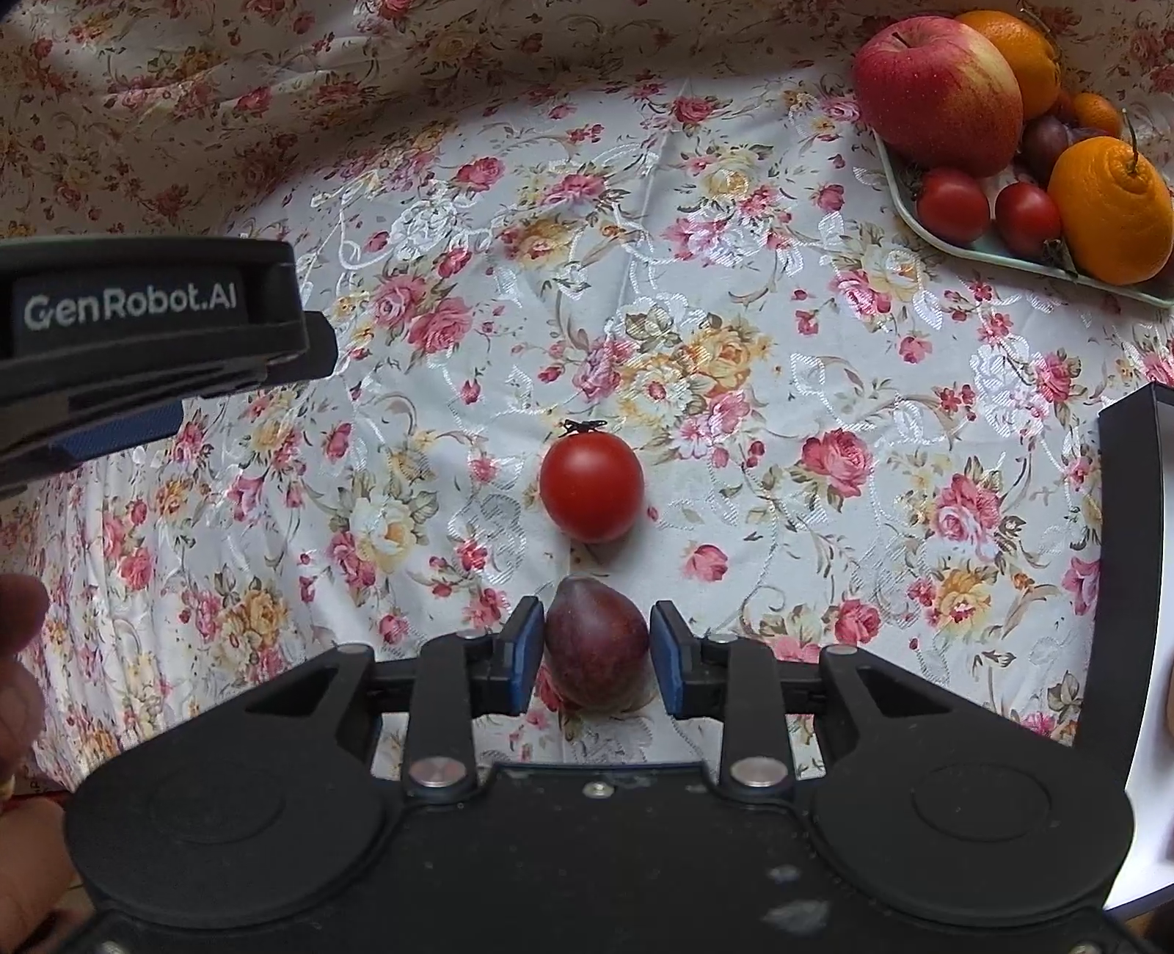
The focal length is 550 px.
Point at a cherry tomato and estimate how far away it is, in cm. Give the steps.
Position in the image: (588, 478)
Edges: (538, 482), (643, 482)
Size in pixels = 643 - 538 = 105 px
Actual size ≈ 3.3 cm
Depth = focal length * actual size / size in pixels = 550 * 3.3 / 105 = 17.3 cm
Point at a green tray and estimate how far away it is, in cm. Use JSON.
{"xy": [988, 249], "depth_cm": 17.7}
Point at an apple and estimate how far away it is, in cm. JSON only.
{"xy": [935, 87], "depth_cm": 13.7}
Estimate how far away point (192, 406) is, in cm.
24.4
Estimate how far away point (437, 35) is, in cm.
21.0
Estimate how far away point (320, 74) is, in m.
0.209
